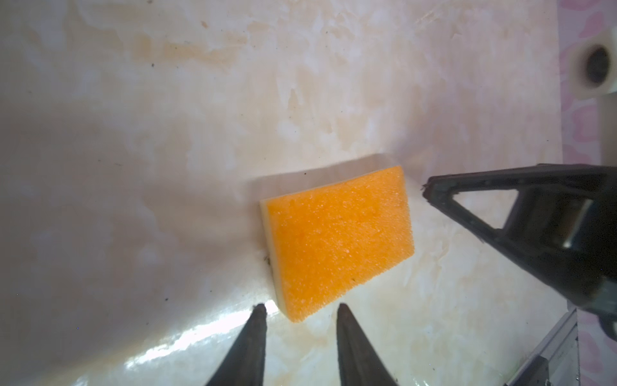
1. What's the distance between pixel column 489, row 60 and pixel column 463, row 263 in cm? Leave out the unit.
24.9
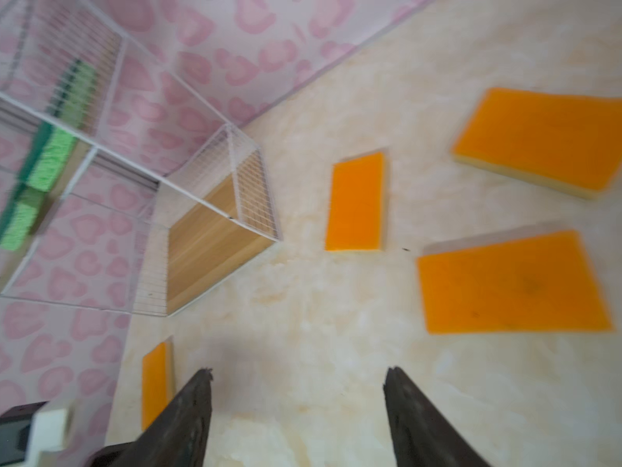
2. What's the distance between pixel column 497, row 304 and pixel column 257, row 221 in cm? Leave out the unit.
31.6
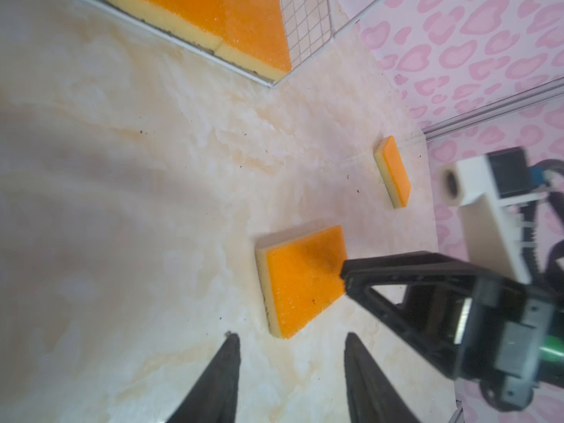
3. What's the distance between pixel column 12, row 112 and pixel column 227, row 323 in cm? Leave out the unit.
16.1
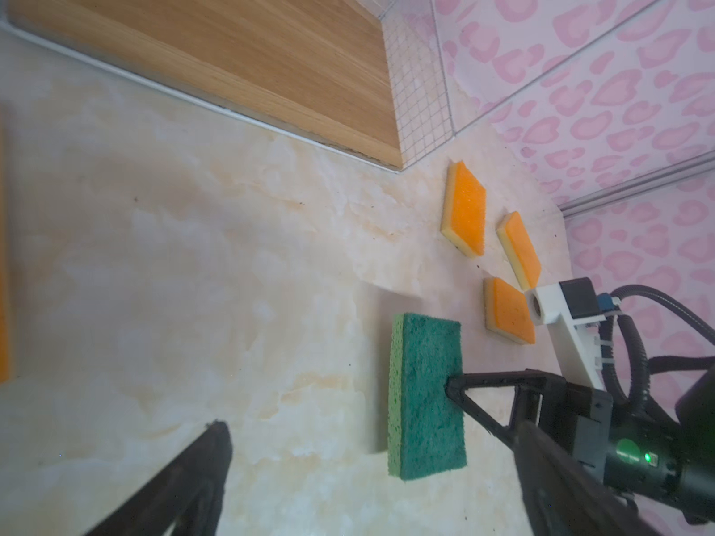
4. What's the distance between pixel column 229, row 479 and pixel column 571, row 252 in cm? Leave out the unit.
93.1
